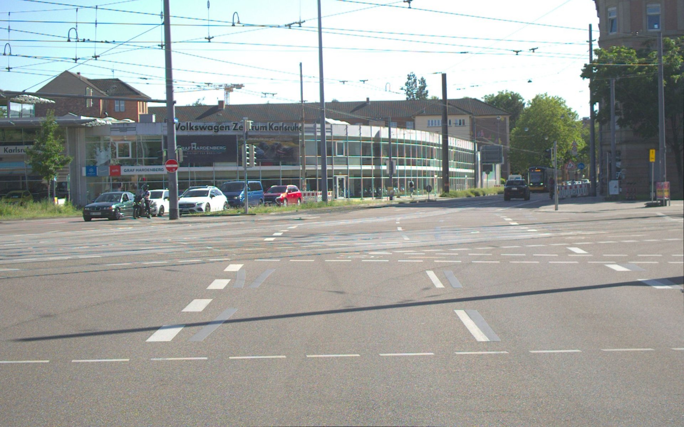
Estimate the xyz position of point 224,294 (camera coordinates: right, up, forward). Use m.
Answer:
(-1.63, -1.21, 17.35)

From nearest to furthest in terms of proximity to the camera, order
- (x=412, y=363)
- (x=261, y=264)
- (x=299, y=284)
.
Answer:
(x=412, y=363) → (x=299, y=284) → (x=261, y=264)

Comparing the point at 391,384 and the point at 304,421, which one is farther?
the point at 391,384

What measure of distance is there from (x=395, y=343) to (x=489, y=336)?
3.47 feet

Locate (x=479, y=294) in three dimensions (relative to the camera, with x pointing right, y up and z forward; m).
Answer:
(1.98, -1.20, 17.31)

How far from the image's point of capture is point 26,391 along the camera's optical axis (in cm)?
929

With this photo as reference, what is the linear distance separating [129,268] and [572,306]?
8.92 m

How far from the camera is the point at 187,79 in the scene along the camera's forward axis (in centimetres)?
5519

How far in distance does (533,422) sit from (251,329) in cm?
570

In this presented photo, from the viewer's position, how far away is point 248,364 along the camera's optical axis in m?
10.7

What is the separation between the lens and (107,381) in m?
9.80

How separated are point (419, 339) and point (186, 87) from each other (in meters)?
44.0

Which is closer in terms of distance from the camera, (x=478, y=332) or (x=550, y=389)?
(x=550, y=389)

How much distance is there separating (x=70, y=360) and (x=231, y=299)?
583cm

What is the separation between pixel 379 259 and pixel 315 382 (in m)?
13.6

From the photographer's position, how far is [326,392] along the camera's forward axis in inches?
365

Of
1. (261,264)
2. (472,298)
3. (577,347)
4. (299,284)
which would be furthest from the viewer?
(261,264)

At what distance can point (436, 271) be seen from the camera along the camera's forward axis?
21016mm

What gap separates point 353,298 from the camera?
55.3 feet

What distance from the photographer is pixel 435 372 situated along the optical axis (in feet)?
33.8

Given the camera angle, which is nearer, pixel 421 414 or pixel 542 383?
pixel 421 414

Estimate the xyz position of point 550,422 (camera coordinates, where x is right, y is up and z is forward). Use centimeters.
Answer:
(139, -140, 804)

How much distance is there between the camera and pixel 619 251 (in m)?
26.0
